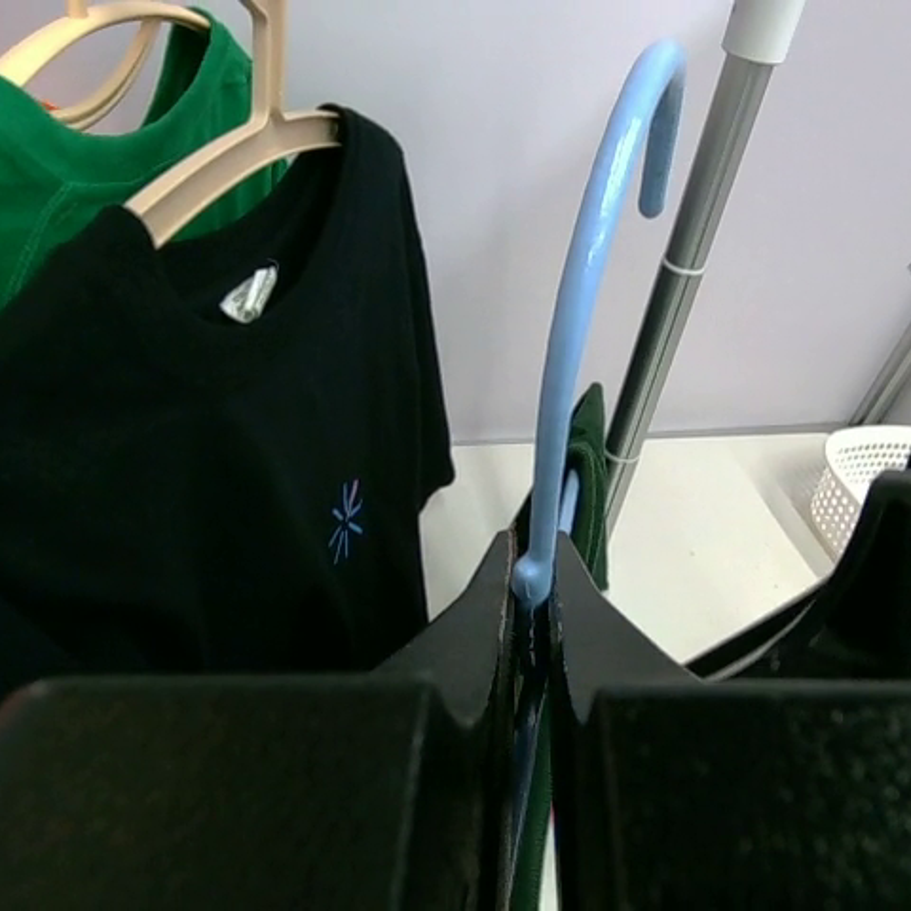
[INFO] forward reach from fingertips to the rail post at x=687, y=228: 0.22 m
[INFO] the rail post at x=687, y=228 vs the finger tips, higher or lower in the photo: higher
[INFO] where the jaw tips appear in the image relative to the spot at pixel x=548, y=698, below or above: above
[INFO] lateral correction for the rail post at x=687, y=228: right
